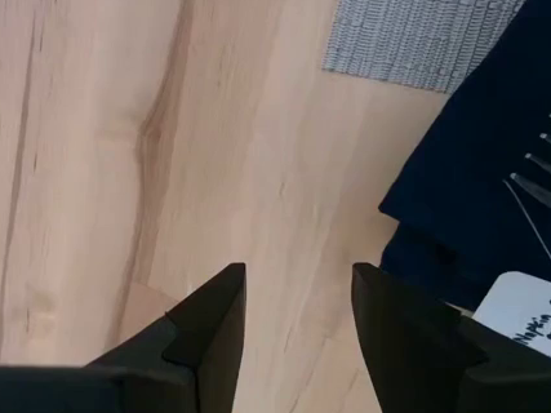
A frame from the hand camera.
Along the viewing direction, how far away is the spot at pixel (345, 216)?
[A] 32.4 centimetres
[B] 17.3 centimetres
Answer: [B]
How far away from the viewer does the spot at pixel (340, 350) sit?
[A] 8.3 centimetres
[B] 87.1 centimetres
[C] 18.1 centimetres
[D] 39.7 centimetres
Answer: [C]
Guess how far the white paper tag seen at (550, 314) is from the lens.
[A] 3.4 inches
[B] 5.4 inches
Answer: [B]
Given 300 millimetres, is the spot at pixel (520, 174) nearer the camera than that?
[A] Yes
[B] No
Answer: [A]
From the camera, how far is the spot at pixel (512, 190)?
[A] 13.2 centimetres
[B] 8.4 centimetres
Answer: [A]
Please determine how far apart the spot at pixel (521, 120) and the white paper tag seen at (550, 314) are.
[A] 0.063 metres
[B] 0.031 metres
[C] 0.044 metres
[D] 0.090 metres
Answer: [A]
